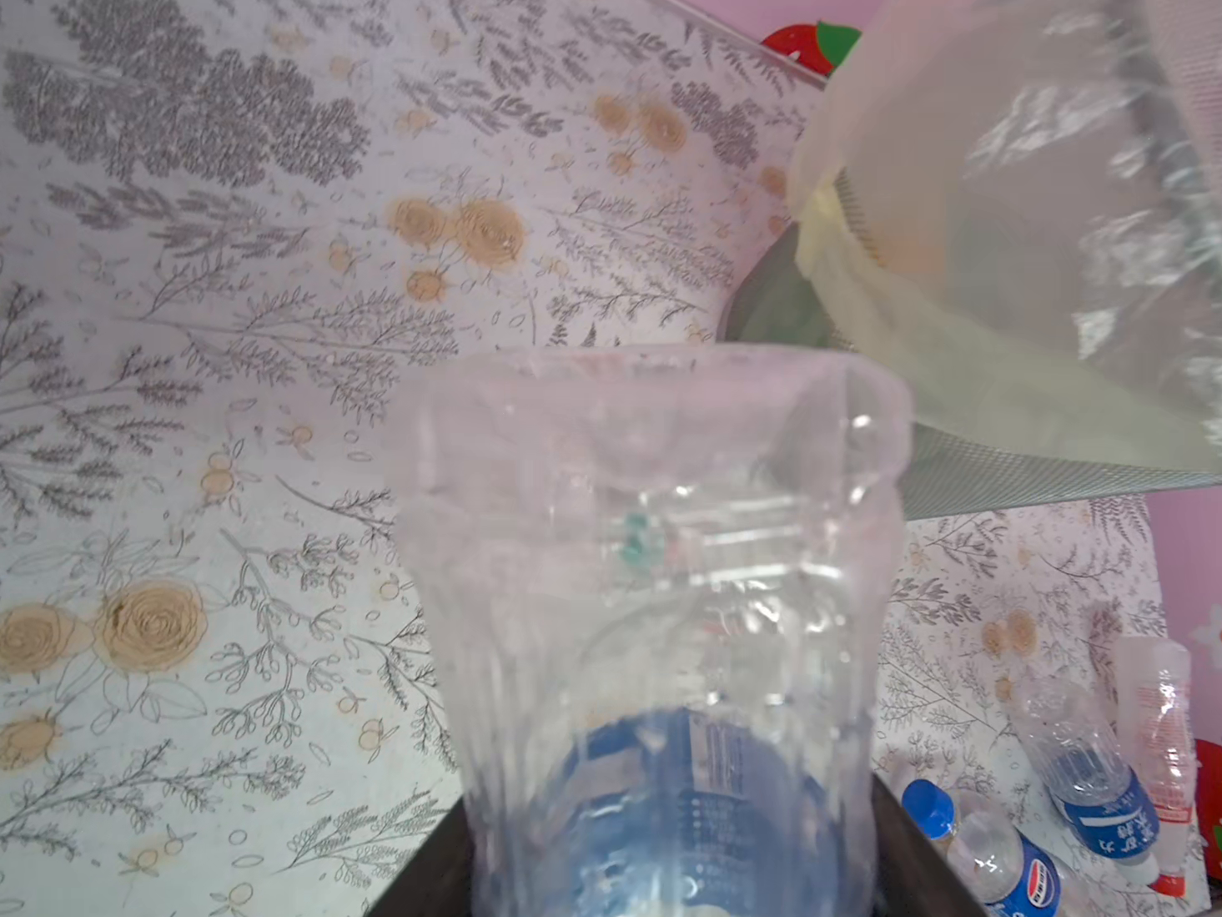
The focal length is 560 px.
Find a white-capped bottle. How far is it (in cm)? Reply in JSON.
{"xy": [1057, 715], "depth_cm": 46.7}
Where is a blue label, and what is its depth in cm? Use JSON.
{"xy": [1118, 826], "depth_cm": 42.3}
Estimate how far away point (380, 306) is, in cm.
32.2
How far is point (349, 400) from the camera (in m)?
0.307
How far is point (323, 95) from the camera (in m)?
0.331
